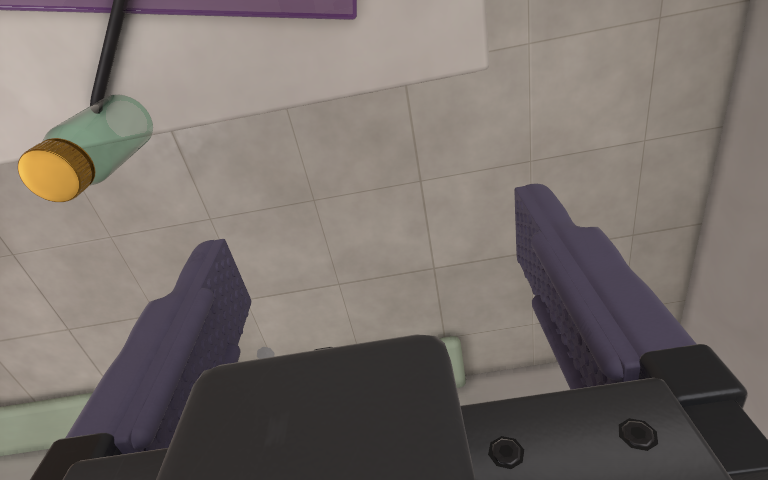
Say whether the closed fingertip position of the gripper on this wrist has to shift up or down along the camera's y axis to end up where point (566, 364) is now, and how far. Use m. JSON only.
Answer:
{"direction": "down", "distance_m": 0.028}

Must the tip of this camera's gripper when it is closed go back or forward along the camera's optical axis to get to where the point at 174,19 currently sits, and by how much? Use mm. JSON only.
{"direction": "forward", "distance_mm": 218}

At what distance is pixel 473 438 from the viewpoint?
0.067m

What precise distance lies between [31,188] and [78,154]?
39 millimetres

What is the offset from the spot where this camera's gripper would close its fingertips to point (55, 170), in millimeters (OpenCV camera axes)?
(-218, -49, 155)

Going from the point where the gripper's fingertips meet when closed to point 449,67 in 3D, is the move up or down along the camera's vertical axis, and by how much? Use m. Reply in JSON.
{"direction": "up", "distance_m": 0.152}

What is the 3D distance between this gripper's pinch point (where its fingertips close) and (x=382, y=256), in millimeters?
1245

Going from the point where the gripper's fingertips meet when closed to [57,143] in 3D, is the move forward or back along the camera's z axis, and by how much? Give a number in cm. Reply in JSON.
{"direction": "forward", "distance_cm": 15.9}

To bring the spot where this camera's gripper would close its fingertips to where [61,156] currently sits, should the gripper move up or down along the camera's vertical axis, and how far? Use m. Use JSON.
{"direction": "up", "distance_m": 0.058}

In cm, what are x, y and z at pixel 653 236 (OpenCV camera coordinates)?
(80.9, -1.0, 139.7)

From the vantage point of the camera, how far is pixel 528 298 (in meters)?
1.509

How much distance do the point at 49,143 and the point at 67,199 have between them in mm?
39

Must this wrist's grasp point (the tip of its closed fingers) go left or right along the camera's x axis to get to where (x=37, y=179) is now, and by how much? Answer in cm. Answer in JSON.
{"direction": "left", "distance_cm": 23.2}

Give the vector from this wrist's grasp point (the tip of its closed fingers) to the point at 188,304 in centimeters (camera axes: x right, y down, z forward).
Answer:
(-4.9, 1.5, -3.3)

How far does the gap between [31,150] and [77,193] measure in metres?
0.037

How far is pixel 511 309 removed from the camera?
1.532m

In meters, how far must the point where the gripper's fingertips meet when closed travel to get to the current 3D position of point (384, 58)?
0.287

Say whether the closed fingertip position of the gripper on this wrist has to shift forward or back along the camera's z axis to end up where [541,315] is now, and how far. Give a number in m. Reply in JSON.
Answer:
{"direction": "back", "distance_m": 0.028}

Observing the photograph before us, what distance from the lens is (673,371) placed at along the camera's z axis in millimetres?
79

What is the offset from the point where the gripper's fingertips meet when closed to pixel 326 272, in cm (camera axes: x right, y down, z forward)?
(-17.3, 9.7, 126.9)
